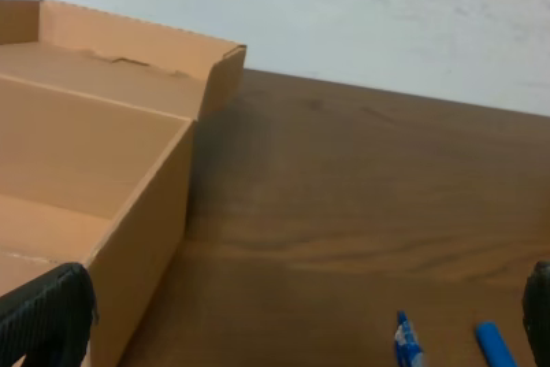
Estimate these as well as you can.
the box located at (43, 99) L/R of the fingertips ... Left
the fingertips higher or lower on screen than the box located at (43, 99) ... Lower
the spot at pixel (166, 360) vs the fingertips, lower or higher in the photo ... Lower
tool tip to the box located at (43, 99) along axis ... 19.9 centimeters
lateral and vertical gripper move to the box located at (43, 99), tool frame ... Left: 17.2 centimeters and down: 2.7 centimeters
